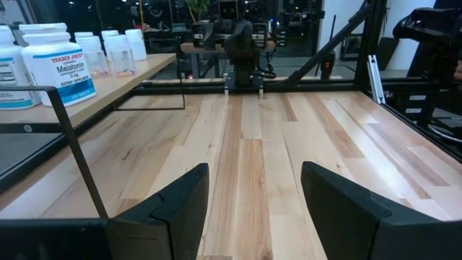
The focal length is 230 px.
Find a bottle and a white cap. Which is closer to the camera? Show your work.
Bottle: at (53, 58), depth ≈ 24.0 cm
White cap: at (133, 33), depth ≈ 48.3 cm
Compare the depths: 24.0 < 48.3
Closer to the camera: bottle
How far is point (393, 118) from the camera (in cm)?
54.7
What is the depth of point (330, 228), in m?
0.081
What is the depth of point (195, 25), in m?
0.563
